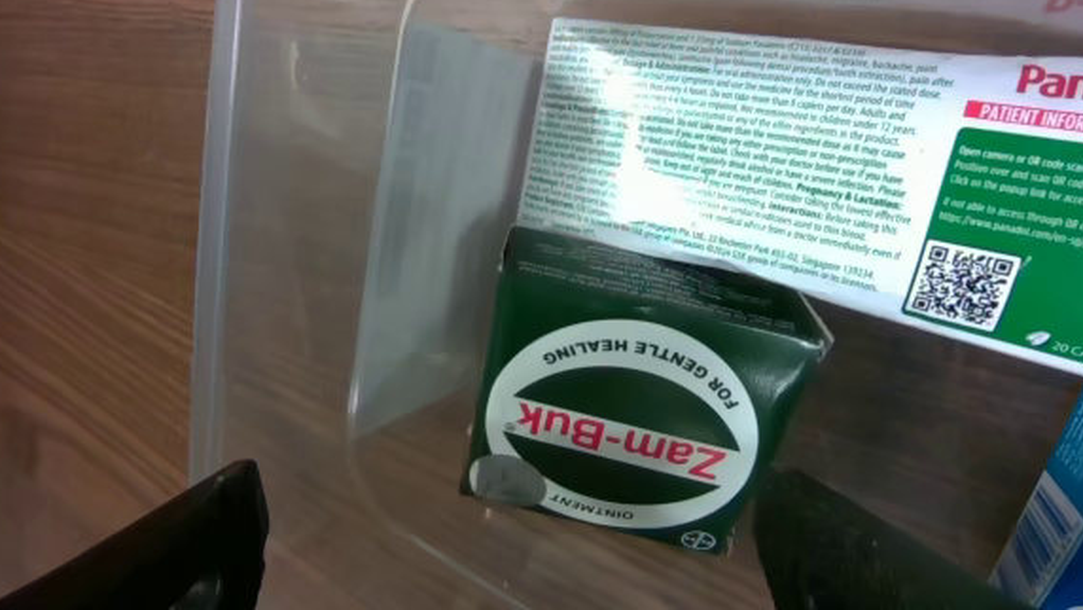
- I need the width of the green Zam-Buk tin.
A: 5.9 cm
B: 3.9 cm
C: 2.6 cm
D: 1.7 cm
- A
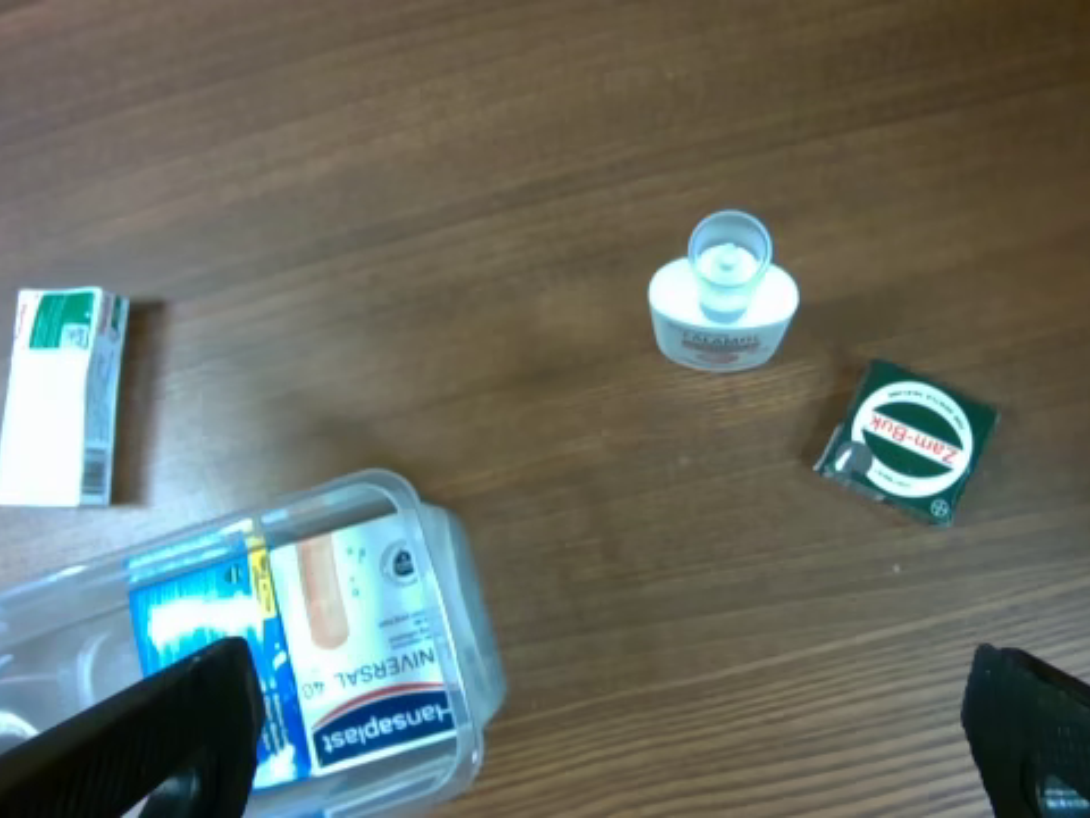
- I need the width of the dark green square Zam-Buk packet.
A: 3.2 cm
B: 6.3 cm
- B
